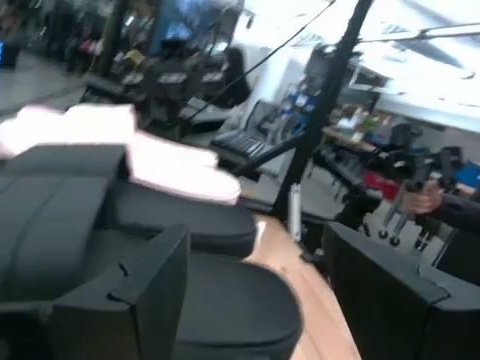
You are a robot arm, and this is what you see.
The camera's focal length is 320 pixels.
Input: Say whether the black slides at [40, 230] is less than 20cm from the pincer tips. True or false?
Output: true
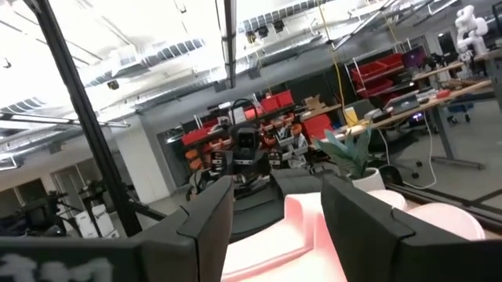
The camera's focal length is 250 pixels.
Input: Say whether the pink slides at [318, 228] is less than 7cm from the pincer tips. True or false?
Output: false
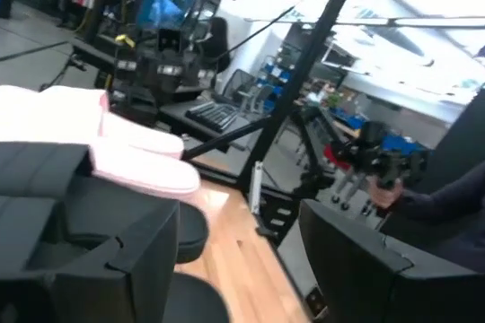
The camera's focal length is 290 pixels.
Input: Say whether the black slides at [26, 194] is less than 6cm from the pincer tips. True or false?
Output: false
